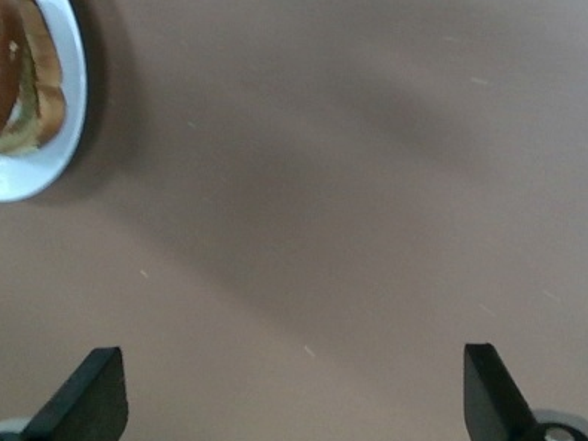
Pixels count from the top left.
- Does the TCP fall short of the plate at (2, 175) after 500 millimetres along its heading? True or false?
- False
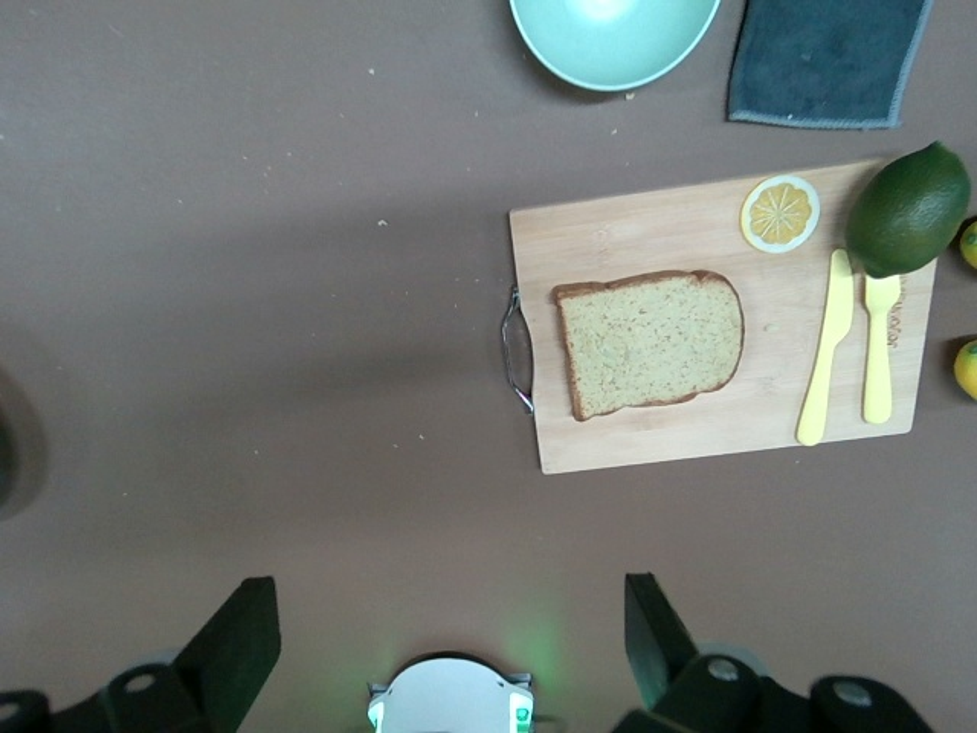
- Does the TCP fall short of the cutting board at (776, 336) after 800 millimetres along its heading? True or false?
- False
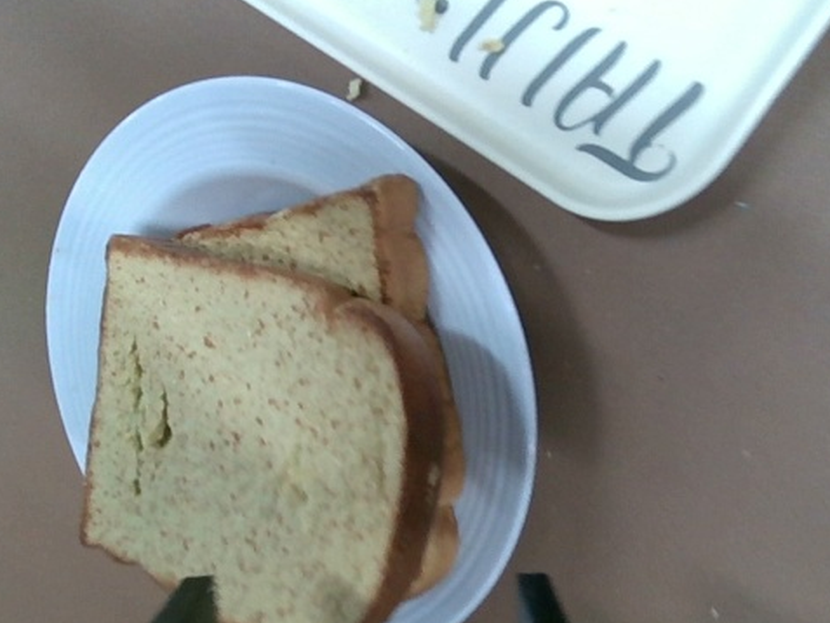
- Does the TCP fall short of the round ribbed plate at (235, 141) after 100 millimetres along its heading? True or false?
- False
